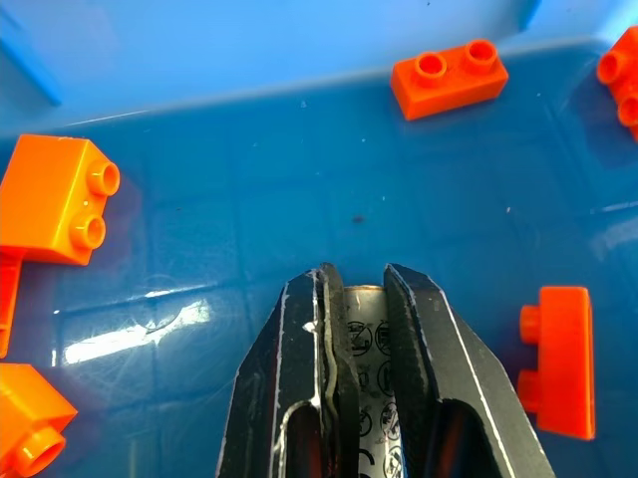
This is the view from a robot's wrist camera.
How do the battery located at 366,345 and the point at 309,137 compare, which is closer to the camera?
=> The battery located at 366,345
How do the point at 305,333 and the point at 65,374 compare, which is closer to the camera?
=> The point at 305,333
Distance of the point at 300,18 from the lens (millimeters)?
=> 102 millimetres
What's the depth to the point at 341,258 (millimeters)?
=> 106 millimetres
